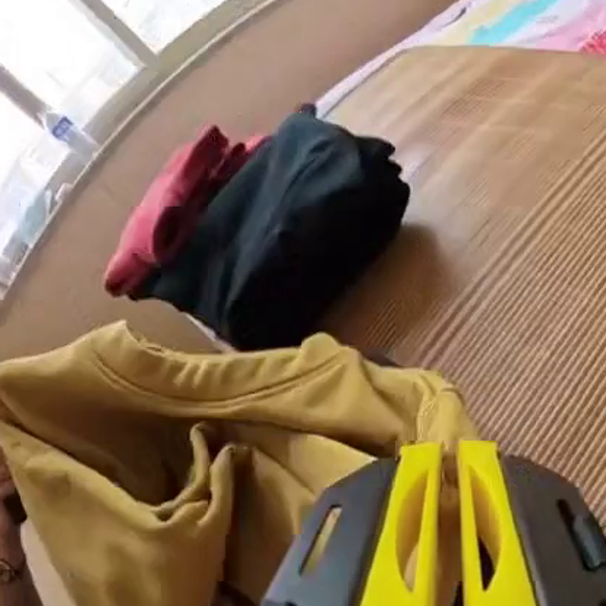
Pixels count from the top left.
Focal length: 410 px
What distance is pixel (359, 144) from the camera at?
Its depth is about 0.580 m.
What distance is pixel (237, 182) from the camera at?
Its depth is about 0.678 m.
What distance is pixel (413, 186) from the camera at?
Its depth is about 0.728 m.
What distance is pixel (318, 164) from the camera at?
Its depth is about 0.585 m.
What distance is pixel (495, 253) from the camera at?
Its depth is about 0.531 m.
What distance is pixel (423, 224) from the camera at?
Its depth is about 0.650 m.
How long would a straight line from pixel (318, 164) to pixel (413, 186) be?
They're about 0.222 m apart.
Pixel (188, 188) — depth?
The depth is 0.718 m.
